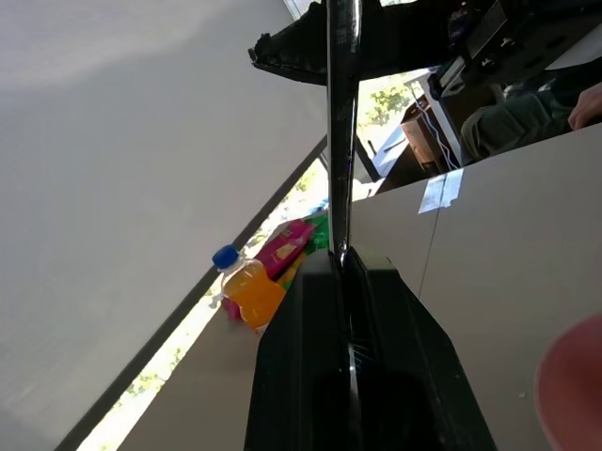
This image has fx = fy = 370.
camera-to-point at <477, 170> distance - 21.5 inches
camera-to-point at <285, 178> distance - 47.4 inches
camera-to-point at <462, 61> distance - 5.2 inches
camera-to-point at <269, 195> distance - 44.2 inches
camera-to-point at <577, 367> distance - 8.9 inches
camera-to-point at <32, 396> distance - 23.4 inches
